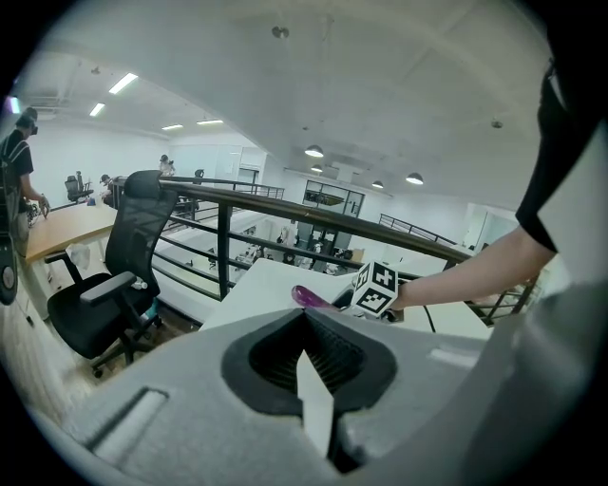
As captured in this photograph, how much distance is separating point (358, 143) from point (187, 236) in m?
5.513

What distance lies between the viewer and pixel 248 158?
4891 mm

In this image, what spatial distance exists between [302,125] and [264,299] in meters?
5.103

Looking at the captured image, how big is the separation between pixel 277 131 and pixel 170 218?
4442mm

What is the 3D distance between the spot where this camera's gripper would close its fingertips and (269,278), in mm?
422

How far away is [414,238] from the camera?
0.634m

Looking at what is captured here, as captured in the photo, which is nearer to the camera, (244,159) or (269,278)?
(269,278)

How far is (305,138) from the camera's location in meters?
4.543

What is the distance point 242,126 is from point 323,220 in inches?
133.16

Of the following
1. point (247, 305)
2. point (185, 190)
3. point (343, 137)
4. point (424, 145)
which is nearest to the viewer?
point (247, 305)

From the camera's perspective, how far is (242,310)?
341mm

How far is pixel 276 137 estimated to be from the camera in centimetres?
399.0

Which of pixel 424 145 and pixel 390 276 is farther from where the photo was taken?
pixel 424 145

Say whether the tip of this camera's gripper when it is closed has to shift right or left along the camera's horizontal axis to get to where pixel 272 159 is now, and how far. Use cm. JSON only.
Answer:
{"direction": "left", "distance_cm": 128.2}

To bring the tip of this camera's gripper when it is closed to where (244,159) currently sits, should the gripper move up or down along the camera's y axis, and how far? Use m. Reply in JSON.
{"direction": "up", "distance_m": 3.190}

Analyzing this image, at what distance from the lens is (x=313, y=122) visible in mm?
3607

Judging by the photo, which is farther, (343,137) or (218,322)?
(343,137)

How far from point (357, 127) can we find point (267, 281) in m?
4.896

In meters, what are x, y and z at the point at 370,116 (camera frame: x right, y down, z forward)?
(1.723, -3.249, 2.842)

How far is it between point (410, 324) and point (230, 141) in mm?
6416

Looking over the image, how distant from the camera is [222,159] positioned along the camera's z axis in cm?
452.4

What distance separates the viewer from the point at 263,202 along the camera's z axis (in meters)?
0.656

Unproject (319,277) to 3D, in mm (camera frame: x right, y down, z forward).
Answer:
(66, 157, 588)

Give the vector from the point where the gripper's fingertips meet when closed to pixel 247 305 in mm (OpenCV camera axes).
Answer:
(-165, 128, 254)

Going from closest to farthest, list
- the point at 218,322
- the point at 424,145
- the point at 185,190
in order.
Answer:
the point at 218,322 < the point at 185,190 < the point at 424,145

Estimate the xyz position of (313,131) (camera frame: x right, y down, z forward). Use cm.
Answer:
(30.1, -361.0, 406.3)

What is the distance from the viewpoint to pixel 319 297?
1.183ft
